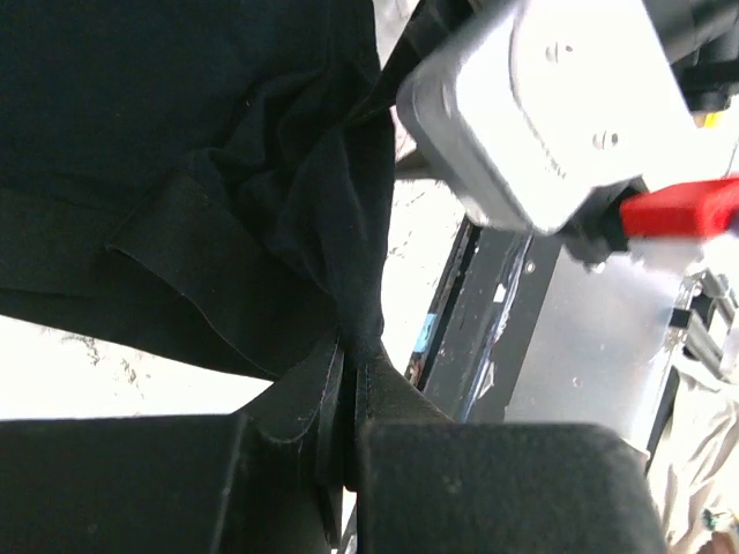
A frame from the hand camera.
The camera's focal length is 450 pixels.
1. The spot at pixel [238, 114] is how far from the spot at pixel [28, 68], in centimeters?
8.2 centimeters.
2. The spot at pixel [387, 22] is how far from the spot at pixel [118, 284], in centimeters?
21.8 centimeters.
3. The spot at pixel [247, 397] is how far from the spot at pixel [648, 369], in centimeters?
65.8 centimeters.
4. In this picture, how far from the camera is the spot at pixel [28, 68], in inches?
6.7 inches.
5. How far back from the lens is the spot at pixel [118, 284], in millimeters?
198 millimeters.
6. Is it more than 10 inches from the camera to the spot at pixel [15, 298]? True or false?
False.
